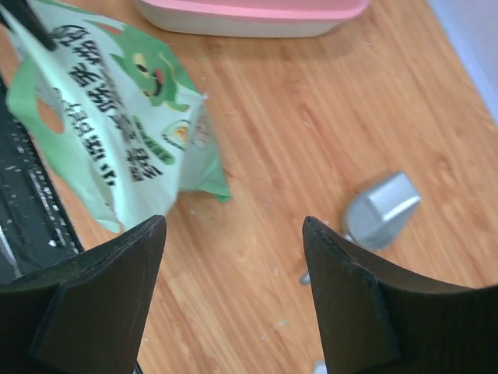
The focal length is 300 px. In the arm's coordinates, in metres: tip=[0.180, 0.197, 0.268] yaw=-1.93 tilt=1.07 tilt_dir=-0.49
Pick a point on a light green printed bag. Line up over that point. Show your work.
Light green printed bag: at (135, 146)
Going straight down, the gripper lands at: (195, 236)
Offset right in the picture ≈ -0.061 m
Offset up in the picture ≈ 0.065 m
Picture right, in the arm's axes = (cos(yaw), sin(yaw)) = (cos(-1.93), sin(-1.93)) = (-0.352, -0.936)
Picture up, in the arm's axes = (-sin(yaw), cos(yaw)) = (0.936, -0.352)
Move = offset right × picture right + offset up × picture up = -0.061 × (-0.352, -0.936) + 0.065 × (0.936, -0.352) = (0.082, 0.034) m
New position = tip + move = (0.180, 0.197) + (0.082, 0.034) = (0.262, 0.231) m
Length of the move = √(0.082² + 0.034²) = 0.089 m
Lined up before moving (within 0.02 m)? 0.089 ≥ 0.02, so no
